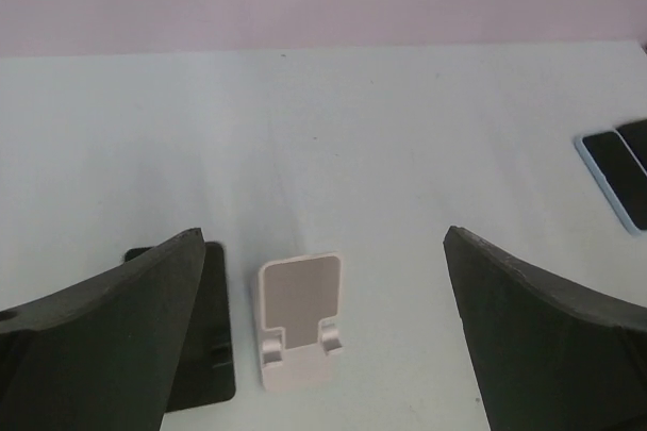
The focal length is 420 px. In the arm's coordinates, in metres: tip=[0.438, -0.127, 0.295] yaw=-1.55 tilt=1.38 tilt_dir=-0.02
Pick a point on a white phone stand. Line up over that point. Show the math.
White phone stand: at (300, 320)
Spot straight below the gripper: (274, 321)
Gap right in the image ≈ 0.021 m
Gap up in the image ≈ 0.003 m
Image right, in the arm's axes = (cos(yaw), sin(yaw)) = (cos(-1.55), sin(-1.55)) = (0.021, -1.000)
Image up, in the arm's axes = (-sin(yaw), cos(yaw)) = (1.000, 0.021)
Move = gap right · image right + gap up · image up = 0.021 · (0.021, -1.000) + 0.003 · (1.000, 0.021) = (0.003, -0.021) m
Target = tip + move = (0.438, -0.127) + (0.003, -0.021) = (0.441, -0.148) m
Distance to move = √(0.003² + (-0.021)²) = 0.021 m
Already lined up (within 0.02 m)? 0.021 ≥ 0.02, so no
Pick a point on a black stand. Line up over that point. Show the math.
Black stand: at (210, 345)
Spot straight below the gripper: (274, 321)
Gap right in the image ≈ -0.047 m
Gap up in the image ≈ -0.017 m
Image right, in the arm's axes = (cos(yaw), sin(yaw)) = (cos(-1.55), sin(-1.55)) = (0.021, -1.000)
Image up, in the arm's axes = (-sin(yaw), cos(yaw)) = (1.000, 0.021)
Move = gap right · image right + gap up · image up = -0.047 · (0.021, -1.000) + (-0.017) · (1.000, 0.021) = (-0.018, 0.047) m
Target = tip + move = (0.438, -0.127) + (-0.018, 0.047) = (0.420, -0.080) m
Distance to move = √((-0.018)² + 0.047²) = 0.050 m
Already lined up (within 0.02 m)? 0.050 ≥ 0.02, so no
